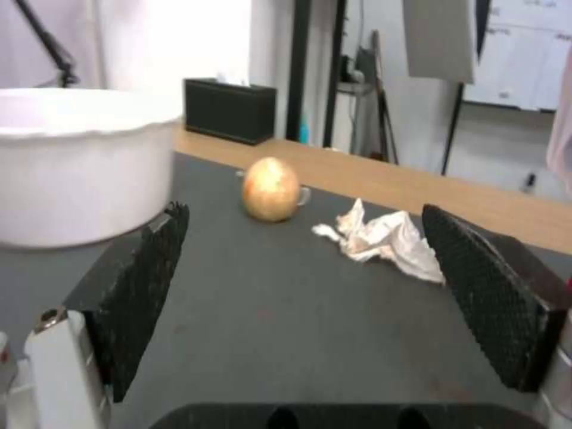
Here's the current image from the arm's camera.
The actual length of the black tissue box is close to 0.229 metres.
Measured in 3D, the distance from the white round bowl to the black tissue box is 0.461 metres.
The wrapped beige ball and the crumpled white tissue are 0.138 metres apart.
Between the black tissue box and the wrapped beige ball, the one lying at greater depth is the black tissue box.
